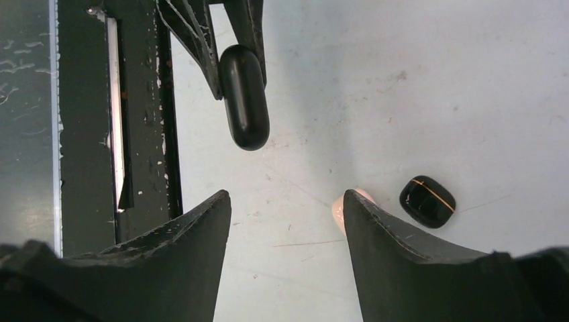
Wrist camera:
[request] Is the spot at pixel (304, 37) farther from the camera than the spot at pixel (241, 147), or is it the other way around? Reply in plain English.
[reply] The spot at pixel (304, 37) sits farther back.
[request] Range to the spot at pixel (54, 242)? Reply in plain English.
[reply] It's 30.9 cm away.
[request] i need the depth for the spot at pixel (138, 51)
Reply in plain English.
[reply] Estimated at 34.3 cm.
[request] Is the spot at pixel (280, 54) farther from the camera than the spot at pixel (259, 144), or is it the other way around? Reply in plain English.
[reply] Probably the spot at pixel (280, 54).
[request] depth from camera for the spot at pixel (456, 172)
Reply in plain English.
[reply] Maybe 31.8 cm.
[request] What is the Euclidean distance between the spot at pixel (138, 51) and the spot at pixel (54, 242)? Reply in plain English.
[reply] 23.3 cm
